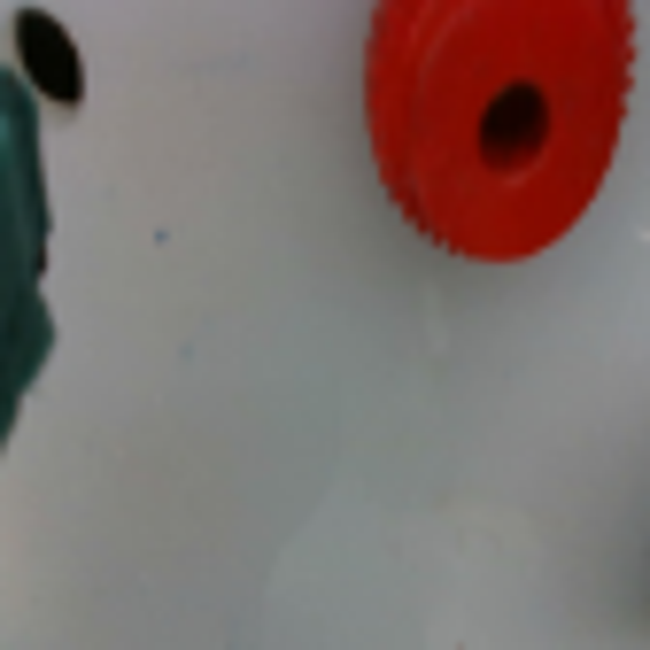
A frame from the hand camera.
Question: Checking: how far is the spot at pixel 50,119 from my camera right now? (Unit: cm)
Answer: Roughly 17.0 cm.

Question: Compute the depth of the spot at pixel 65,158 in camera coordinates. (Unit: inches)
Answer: The depth is 6.8 in.

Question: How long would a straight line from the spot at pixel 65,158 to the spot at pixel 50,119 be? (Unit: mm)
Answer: About 14 mm, straight-line.

